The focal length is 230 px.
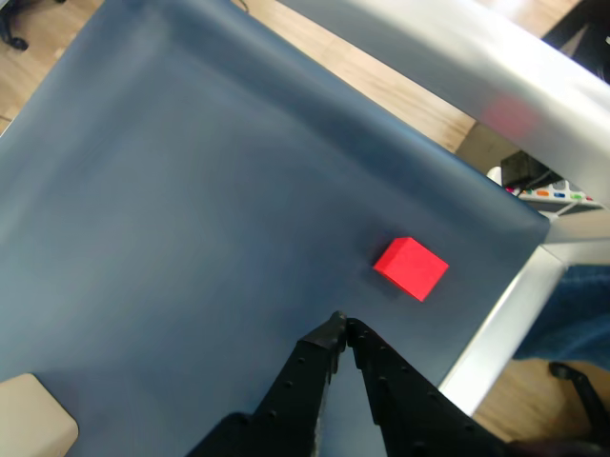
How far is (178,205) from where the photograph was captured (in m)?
0.164

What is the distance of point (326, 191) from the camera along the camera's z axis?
0.159 m

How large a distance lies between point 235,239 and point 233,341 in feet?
0.228

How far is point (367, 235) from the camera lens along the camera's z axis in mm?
156

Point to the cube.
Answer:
(410, 268)

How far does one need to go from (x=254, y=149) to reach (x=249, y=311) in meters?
0.112

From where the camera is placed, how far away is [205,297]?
0.531 ft

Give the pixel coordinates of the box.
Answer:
[33,423]

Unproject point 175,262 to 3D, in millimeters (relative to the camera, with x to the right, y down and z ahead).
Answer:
(-85, 24, 164)

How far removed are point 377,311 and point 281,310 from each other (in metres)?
0.064

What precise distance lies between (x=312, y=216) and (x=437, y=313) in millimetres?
102

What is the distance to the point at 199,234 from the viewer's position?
0.163 meters

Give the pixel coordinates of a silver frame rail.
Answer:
[496,315]

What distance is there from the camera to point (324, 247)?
0.517 ft

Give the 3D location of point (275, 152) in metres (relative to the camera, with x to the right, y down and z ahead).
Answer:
(-0.015, -0.052, 0.161)

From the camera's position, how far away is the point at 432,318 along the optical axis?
0.152 m

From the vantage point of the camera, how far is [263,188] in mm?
161
